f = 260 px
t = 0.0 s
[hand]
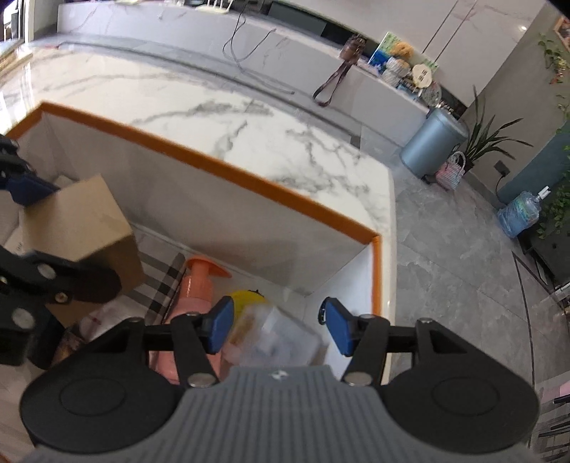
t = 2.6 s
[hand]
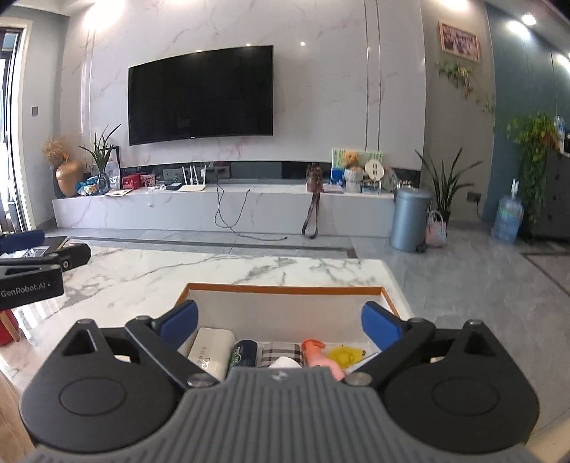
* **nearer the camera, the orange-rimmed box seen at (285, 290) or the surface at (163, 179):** The orange-rimmed box seen at (285, 290)
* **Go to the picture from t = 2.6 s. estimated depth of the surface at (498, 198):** 186.6 cm
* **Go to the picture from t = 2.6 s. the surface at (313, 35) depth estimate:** 156.1 cm
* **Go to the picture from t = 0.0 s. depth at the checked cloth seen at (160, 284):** 19.5 cm
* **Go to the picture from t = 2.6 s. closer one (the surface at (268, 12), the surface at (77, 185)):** The surface at (268, 12)
